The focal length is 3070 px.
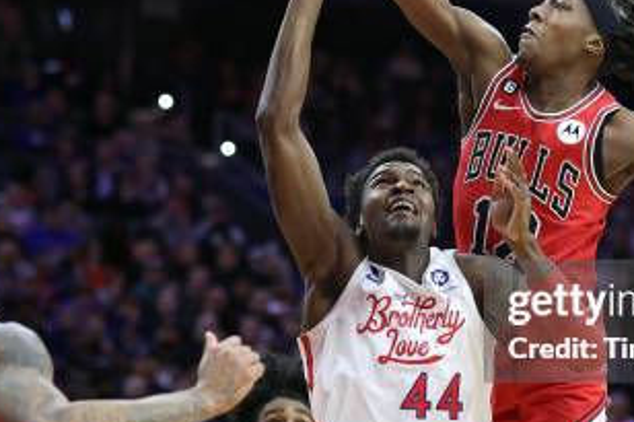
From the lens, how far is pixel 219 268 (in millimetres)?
25733

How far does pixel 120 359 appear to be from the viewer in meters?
22.2

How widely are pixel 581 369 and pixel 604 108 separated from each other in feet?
2.85

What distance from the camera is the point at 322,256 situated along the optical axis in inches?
345

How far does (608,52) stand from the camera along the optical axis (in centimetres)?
970

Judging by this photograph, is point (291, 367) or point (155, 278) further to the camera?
point (155, 278)

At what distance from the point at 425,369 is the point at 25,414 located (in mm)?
2059

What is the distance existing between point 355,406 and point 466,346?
0.39 metres

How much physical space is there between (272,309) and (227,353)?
17.8 meters

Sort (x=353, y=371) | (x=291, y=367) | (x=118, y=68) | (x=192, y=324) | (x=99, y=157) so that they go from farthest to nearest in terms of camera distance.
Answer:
(x=118, y=68), (x=99, y=157), (x=192, y=324), (x=291, y=367), (x=353, y=371)

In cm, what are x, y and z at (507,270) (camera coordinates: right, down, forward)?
(56, 17, 898)

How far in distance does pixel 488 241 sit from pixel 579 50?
0.71 m

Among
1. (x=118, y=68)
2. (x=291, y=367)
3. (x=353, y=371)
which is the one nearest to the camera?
(x=353, y=371)

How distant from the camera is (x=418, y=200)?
879 centimetres

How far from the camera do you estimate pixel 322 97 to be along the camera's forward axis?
108 feet

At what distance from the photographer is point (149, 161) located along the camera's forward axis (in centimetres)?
2825

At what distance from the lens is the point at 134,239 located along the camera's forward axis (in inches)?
1026

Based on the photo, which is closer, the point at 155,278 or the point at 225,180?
the point at 155,278

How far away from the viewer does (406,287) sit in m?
8.73

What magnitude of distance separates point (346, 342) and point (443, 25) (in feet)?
5.24

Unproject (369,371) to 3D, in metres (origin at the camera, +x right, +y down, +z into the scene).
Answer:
(0.15, 0.45, 8.59)

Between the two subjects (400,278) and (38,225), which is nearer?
(400,278)

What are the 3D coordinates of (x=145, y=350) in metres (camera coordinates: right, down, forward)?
(-1.27, 1.03, 22.71)
